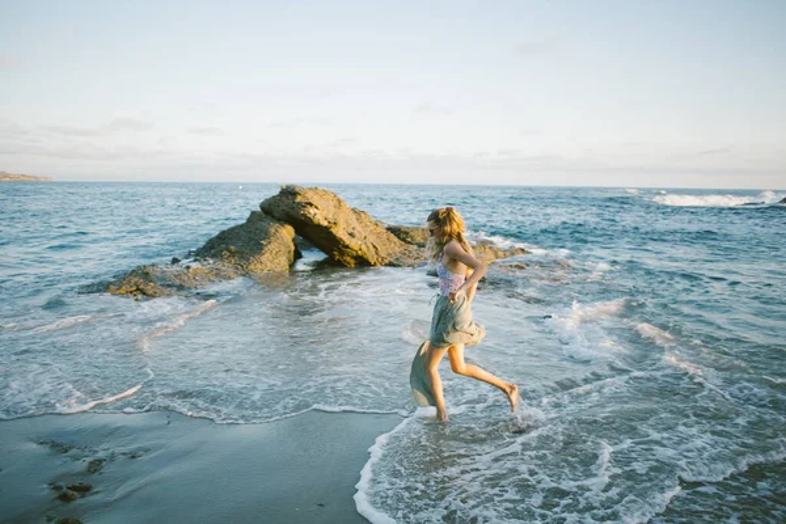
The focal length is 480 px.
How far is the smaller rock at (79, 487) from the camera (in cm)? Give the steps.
Endpoints: (66, 486), (91, 489)
Actual span ≈ 19.3 cm
Apparent span = √((91 − 66)² + (489 − 486)²) = 25 px
Distance = focal length × actual span ÷ apparent span = 480 × 19.3 ÷ 25 = 370.6 cm
